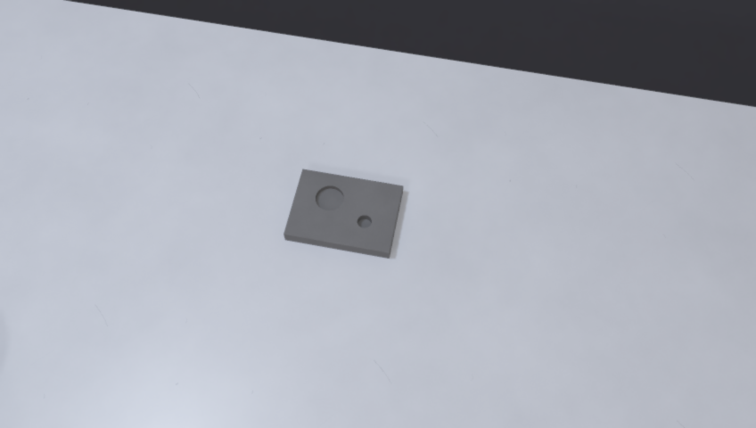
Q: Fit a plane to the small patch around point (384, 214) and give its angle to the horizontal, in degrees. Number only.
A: 0
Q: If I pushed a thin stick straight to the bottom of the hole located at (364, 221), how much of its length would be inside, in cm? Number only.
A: 0.6
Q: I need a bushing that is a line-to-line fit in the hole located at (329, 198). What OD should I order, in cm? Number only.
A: 1.9
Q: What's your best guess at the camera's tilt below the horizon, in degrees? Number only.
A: 62
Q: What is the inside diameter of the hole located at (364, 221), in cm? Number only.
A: 1.0
